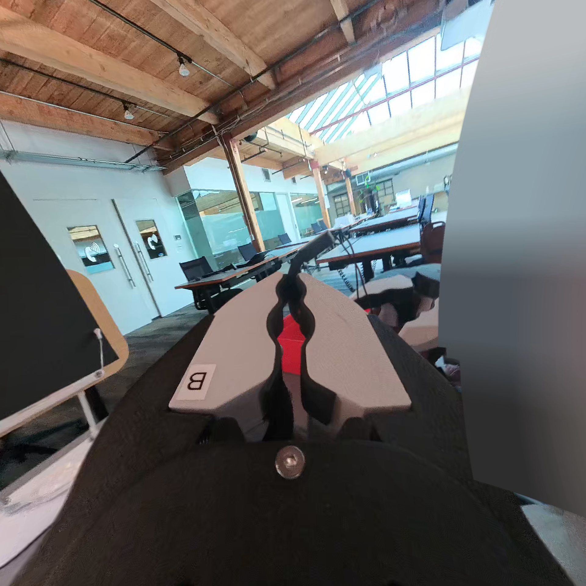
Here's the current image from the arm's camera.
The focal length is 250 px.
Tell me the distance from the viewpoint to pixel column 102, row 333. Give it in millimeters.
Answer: 506 mm
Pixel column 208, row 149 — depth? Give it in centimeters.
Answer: 484.8 cm
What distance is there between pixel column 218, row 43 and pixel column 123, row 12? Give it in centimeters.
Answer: 90.2 cm
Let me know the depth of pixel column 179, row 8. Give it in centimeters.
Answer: 228.4 cm
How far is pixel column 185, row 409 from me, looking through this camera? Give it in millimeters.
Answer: 63 mm
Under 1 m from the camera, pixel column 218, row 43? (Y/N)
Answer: N
